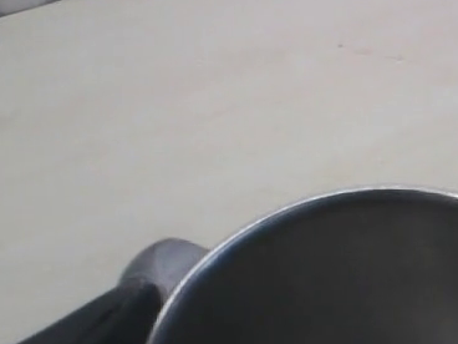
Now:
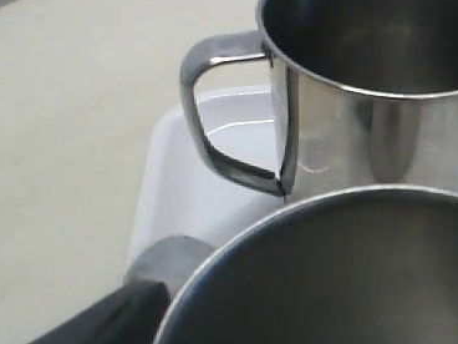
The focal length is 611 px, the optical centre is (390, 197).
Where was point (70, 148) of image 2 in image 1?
out of view
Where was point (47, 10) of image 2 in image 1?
out of view
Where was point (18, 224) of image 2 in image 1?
[445, 48]
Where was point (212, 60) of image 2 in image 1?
out of view
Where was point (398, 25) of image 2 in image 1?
out of view
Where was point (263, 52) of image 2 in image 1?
out of view
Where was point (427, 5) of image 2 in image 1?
out of view
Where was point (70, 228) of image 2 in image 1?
out of view
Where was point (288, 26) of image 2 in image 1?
out of view
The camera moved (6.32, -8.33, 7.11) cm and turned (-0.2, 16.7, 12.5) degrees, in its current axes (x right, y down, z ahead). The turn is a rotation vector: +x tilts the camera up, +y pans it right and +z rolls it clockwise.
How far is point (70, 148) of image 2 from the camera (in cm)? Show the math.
In image 1: out of view, so can't triangulate
Depth ~ 26.9 cm
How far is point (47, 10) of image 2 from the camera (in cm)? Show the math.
In image 1: out of view, so can't triangulate
Depth ~ 34.7 cm
